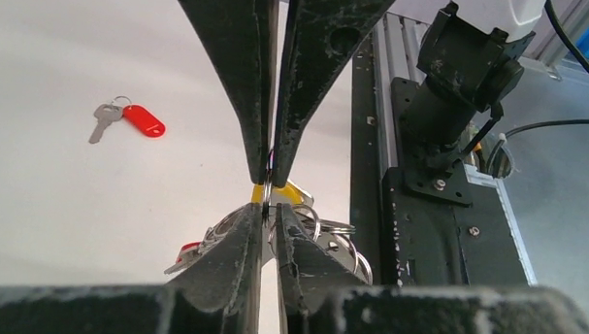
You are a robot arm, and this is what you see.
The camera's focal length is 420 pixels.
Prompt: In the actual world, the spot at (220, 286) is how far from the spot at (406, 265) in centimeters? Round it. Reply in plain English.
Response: About 30 cm apart.

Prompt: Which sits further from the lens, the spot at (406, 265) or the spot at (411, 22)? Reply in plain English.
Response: I think the spot at (411, 22).

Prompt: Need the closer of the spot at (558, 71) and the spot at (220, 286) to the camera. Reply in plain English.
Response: Should be the spot at (220, 286).

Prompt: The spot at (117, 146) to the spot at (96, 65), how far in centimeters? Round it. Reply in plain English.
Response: It's about 13 cm.

